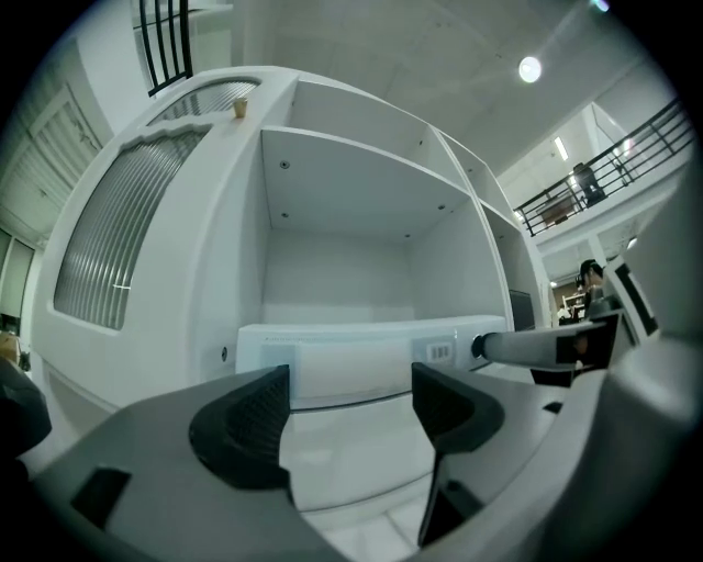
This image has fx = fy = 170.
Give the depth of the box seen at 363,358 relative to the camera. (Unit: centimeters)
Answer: 11.9 centimeters, roughly.
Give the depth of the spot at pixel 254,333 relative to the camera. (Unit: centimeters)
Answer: 9.2 centimeters, roughly.
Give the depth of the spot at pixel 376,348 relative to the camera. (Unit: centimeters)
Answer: 12.4 centimeters, roughly.
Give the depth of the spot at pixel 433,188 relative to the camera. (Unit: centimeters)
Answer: 27.0 centimeters, roughly.
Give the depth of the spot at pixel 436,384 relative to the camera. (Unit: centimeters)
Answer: 6.2 centimeters, roughly.
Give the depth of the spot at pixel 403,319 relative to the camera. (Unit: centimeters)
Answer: 42.9 centimeters, roughly.
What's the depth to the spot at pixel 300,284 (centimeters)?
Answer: I'd estimate 36.5 centimeters.
